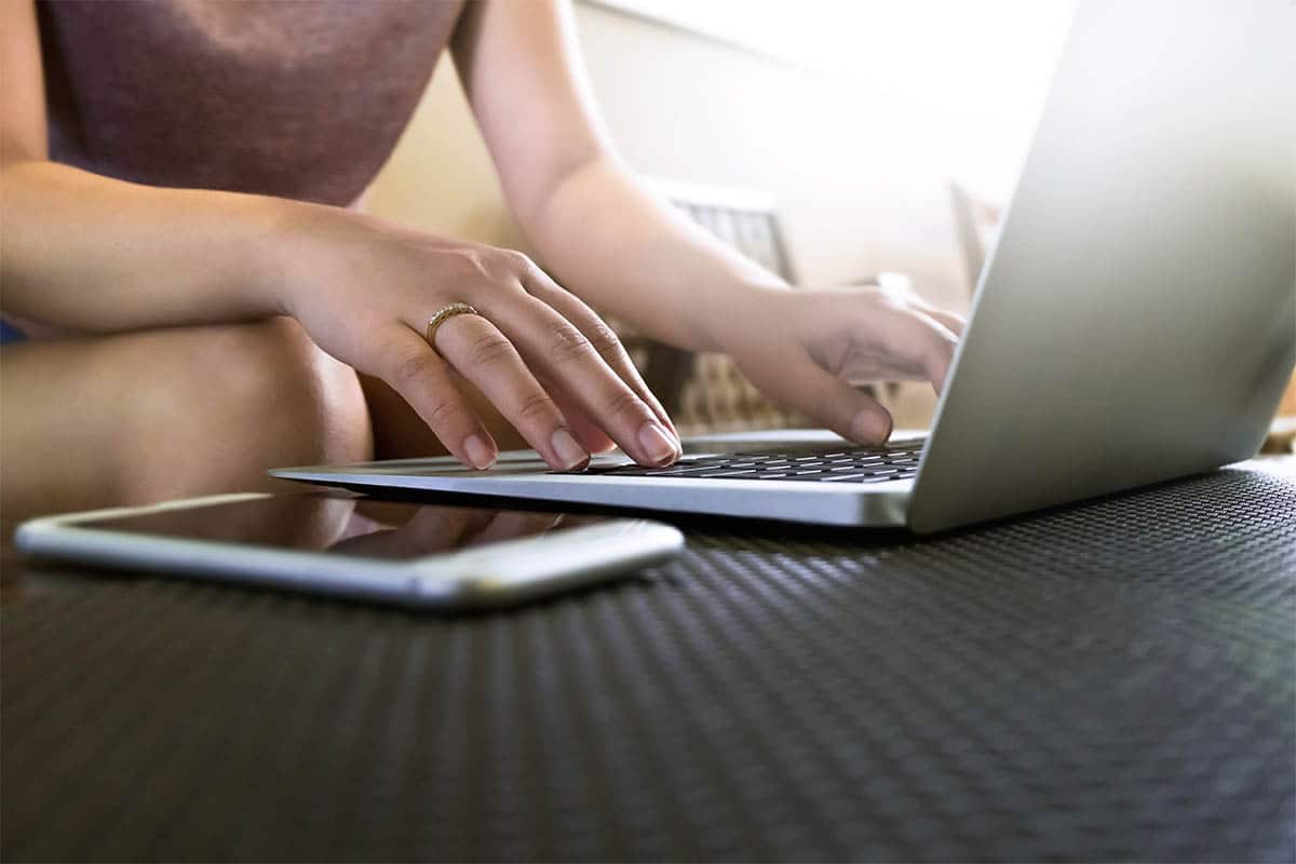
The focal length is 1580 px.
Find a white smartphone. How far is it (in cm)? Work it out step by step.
Pixel: (356, 544)
Edge pixels: (14, 539), (673, 554)
Apparent span = √((673 - 14)² + (554 - 539)²) = 659 px
True span ≈ 12.9 cm
Depth = focal length · true span / apparent span = 1580 · 12.9 / 659 = 30.9 cm
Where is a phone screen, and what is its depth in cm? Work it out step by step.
Pixel: (342, 524)
Edge pixels: (78, 524), (603, 520)
Apparent span = √((603 - 78)² + (524 - 520)²) = 525 px
True span ≈ 10.9 cm
Depth = focal length · true span / apparent span = 1580 · 10.9 / 525 = 32.8 cm
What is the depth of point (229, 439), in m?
0.451
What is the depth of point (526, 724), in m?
0.253
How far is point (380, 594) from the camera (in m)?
0.284
